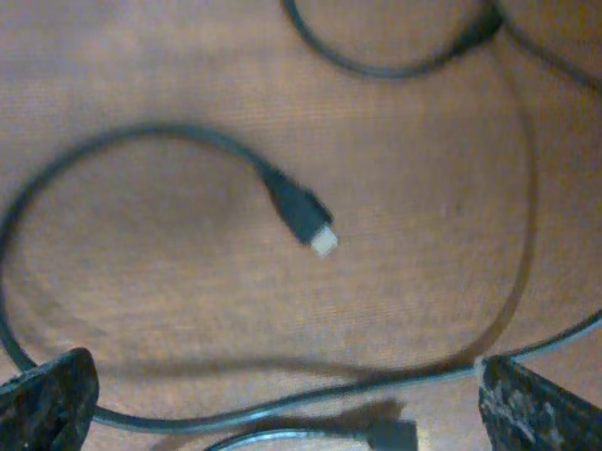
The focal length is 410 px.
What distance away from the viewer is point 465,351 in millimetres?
216

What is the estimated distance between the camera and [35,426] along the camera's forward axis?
0.072m

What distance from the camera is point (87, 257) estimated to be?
19.6 centimetres

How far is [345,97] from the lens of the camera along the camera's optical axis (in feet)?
0.801

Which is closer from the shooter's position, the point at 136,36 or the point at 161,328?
the point at 161,328

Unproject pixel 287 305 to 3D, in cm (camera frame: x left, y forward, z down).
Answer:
(0.7, 20.6, 4.0)

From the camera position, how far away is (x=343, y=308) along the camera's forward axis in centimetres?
21.1

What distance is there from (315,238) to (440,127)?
11.2 centimetres

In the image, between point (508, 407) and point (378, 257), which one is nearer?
point (508, 407)

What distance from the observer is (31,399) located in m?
0.070

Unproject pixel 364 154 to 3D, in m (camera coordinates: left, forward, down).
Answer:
(-0.037, 0.236, -0.041)

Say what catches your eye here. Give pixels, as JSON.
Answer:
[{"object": "cables", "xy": [299, 211]}]

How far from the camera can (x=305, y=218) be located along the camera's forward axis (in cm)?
20.6

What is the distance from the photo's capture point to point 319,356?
20.2 centimetres

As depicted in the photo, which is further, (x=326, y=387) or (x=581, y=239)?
(x=581, y=239)

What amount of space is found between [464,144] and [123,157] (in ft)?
0.648

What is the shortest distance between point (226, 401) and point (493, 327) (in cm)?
14.6

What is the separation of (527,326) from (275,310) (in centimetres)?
14.0
